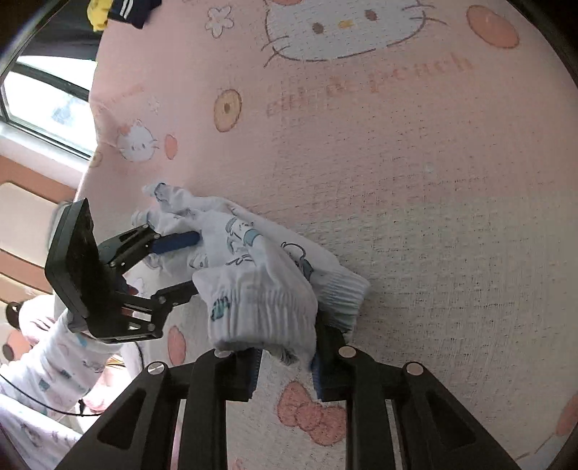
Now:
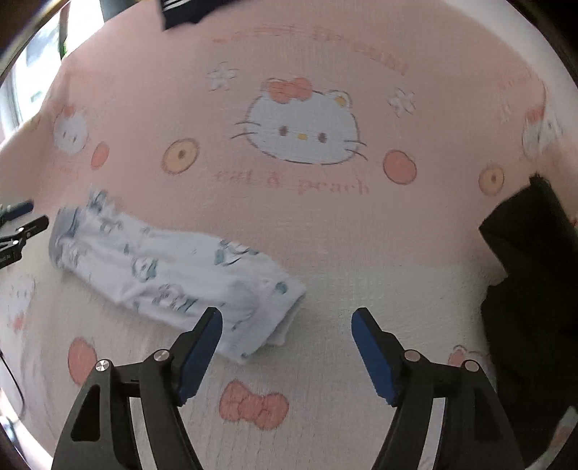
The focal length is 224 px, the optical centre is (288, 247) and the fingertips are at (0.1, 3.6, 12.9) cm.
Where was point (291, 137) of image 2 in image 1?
[332, 31]
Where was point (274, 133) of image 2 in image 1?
[308, 35]
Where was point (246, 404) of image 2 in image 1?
[304, 411]
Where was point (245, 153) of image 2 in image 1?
[288, 71]
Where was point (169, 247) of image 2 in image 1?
[224, 224]
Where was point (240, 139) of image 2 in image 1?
[275, 60]
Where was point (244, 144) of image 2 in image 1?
[281, 63]
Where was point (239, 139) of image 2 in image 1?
[274, 61]
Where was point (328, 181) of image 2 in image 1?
[408, 63]
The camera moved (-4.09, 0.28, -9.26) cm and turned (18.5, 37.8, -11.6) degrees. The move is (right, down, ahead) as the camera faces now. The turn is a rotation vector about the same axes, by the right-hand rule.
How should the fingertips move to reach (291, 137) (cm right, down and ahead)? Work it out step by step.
Same point in image 1: (332, 31)
Lens distortion: too large to triangulate
Depth ~ 29.9 cm
Right of the camera ~ 0.5 cm
Down from the camera ~ -15.9 cm
From the fingertips = (right, down, depth) - fingertips = (0.5, -15.9, 29.9) - (0.1, 3.6, 12.9) = (0.4, -19.5, 17.0) cm
Would the fingertips close on that exact spot? no
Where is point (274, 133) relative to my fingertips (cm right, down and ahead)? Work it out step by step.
Same point in image 1: (308, 35)
Lens distortion: too large to triangulate
Depth ~ 29.8 cm
Right of the camera ~ -2.0 cm
Down from the camera ~ -16.7 cm
From the fingertips = (right, down, depth) - fingertips = (-2.0, -16.7, 29.8) - (0.1, 3.6, 12.9) = (-2.1, -20.3, 16.9) cm
Would the fingertips close on that exact spot? no
